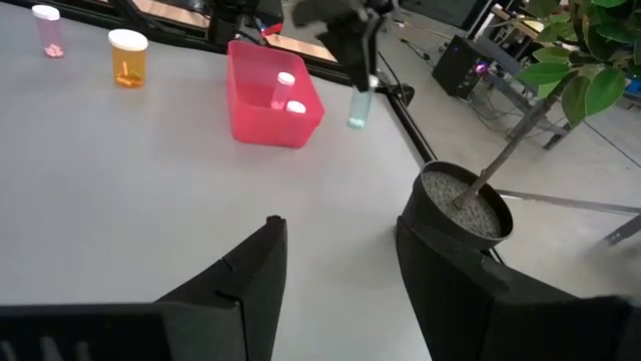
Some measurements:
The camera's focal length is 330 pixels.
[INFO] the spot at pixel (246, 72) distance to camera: 55.4 centimeters.
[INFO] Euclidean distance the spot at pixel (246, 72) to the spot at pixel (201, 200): 27.7 centimeters.
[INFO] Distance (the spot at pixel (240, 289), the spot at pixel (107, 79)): 50.4 centimeters.
